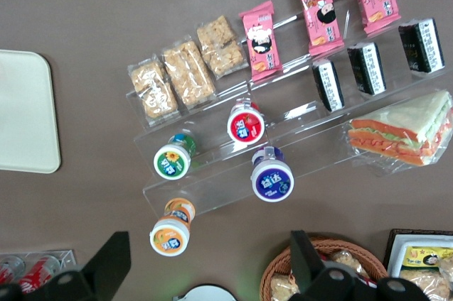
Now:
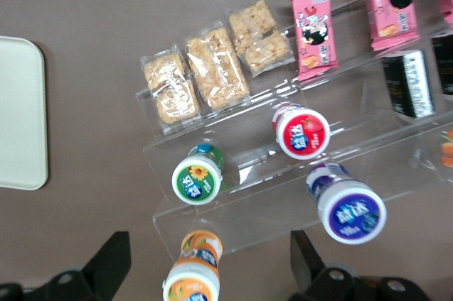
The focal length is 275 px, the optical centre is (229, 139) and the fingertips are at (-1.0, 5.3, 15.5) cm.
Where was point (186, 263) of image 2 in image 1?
[165, 219]
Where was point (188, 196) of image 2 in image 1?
[166, 174]
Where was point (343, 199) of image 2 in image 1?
[265, 172]
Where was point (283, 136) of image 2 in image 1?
[230, 129]
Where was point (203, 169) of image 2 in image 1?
[175, 153]
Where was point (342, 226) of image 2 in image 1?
[266, 190]
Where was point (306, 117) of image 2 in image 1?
[246, 114]
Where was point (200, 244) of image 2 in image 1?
[177, 207]
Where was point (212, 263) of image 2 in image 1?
[184, 219]
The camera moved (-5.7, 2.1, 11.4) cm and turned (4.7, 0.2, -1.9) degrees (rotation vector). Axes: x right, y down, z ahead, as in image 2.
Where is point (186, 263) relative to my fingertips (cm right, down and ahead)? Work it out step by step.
Match in image 1: (165, 219)
Lens distortion: small
Without the rotation = (165, 219) rotated by (-4.7, -0.2, 1.9) degrees = (159, 242)
Disparity in x = 159 - 186 = -27 px
Pixels from centre = 159 - 229 = -70 px
Depth = (focal length * move right - pixels from centre * move ahead) / disparity = (275 * (-5.7) - (-70) * 11.4) / (-27) = (-1567.5 - (-798)) / (-27) = -769.5 / (-27) = 28.5 cm
Right of the camera = (x - centre x) * depth / focal length = (186 - 229) * 28.5 / 275 = -4.5 cm
Down from the camera = (y - centre y) * depth / focal length = (263 - 139) * 28.5 / 275 = 12.9 cm
Offset = (right, down, depth) - fingertips = (-4.5, 12.9, 28.5) - (-1.0, 5.3, 15.5) = (-3.5, 7.6, 13.0) cm
Is that point where the fingertips would close? no
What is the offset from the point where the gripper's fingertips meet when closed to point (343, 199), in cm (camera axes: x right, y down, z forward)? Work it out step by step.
Match in image 1: (265, 172)
Lens distortion: small
Without the rotation = (265, 172) rotated by (-4.7, -0.2, 1.9) degrees = (263, 196)
Disparity in x = 263 - 343 = -80 px
Pixels from centre = 263 - 229 = 34 px
Depth = (focal length * move right - pixels from centre * move ahead) / disparity = (275 * (-5.7) - 34 * 11.4) / (-80) = (-1567.5 - 387.6) / (-80) = -1955.1 / (-80) = 24.4 cm
Right of the camera = (x - centre x) * depth / focal length = (343 - 229) * 24.4 / 275 = 10.1 cm
Down from the camera = (y - centre y) * depth / focal length = (199 - 139) * 24.4 / 275 = 5.3 cm
Offset = (right, down, depth) - fingertips = (10.1, 5.3, 24.4) - (-1.0, 5.3, 15.5) = (11.1, 0.0, 8.9) cm
Is that point where the fingertips would close? no
